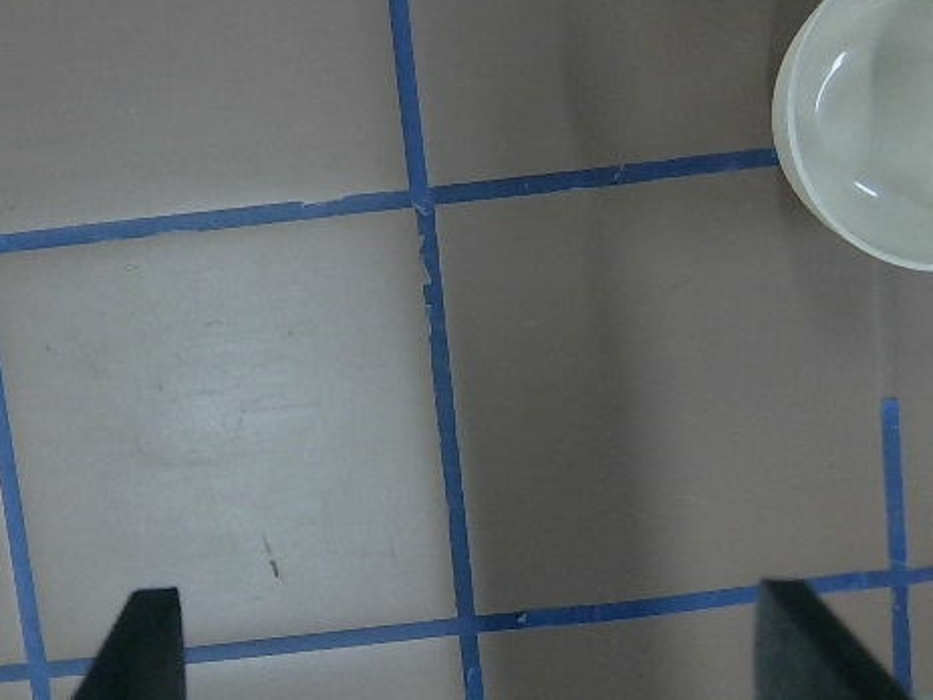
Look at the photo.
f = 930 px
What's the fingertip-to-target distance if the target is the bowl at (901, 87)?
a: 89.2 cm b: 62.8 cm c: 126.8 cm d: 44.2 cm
d
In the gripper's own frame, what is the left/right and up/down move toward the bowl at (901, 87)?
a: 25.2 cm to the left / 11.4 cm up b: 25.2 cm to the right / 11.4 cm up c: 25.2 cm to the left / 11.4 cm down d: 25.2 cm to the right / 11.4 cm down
b
